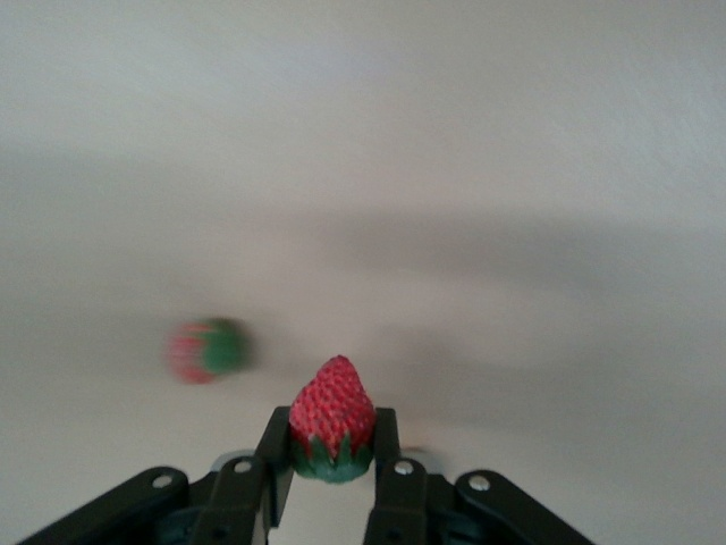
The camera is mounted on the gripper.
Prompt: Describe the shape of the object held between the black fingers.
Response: Roughly conical, with a rounded tip

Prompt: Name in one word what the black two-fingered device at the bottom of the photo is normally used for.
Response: Gripping

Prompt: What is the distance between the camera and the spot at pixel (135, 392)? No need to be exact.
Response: The spot at pixel (135, 392) sits about 24 cm away.

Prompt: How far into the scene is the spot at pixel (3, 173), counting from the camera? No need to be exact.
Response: Roughly 21 cm from the viewpoint.

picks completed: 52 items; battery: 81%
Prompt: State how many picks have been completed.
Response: 52 items

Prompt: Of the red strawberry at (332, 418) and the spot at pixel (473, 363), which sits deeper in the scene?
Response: Farther: the spot at pixel (473, 363)

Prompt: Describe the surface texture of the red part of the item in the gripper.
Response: Bumpy, with small seed-like dimples

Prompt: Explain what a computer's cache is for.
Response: A cache keeps frequently used data close at hand so the computer can get to it faster.

